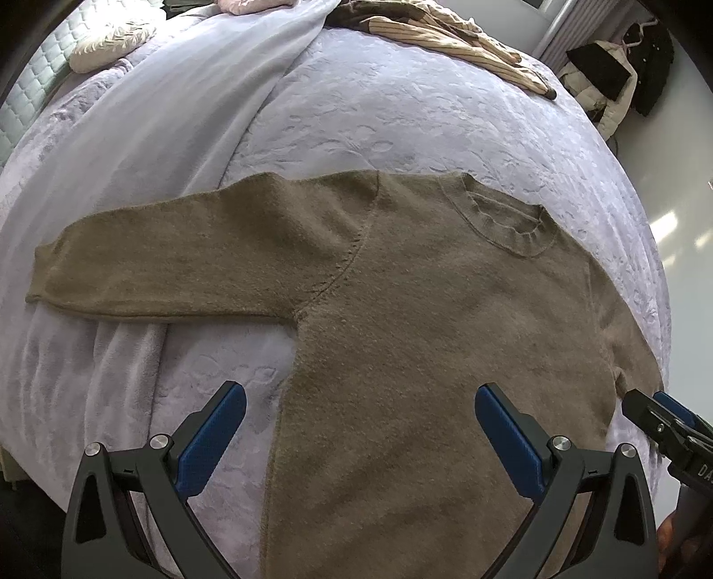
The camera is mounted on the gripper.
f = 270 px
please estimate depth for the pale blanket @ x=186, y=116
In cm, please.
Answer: 24.1
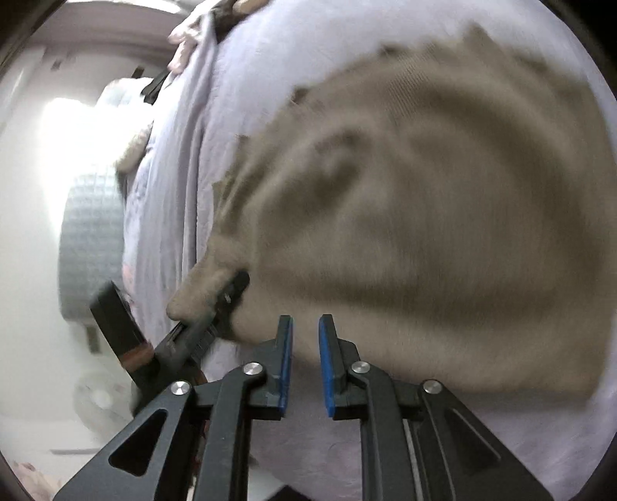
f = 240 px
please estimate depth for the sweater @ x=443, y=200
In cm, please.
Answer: 13.3
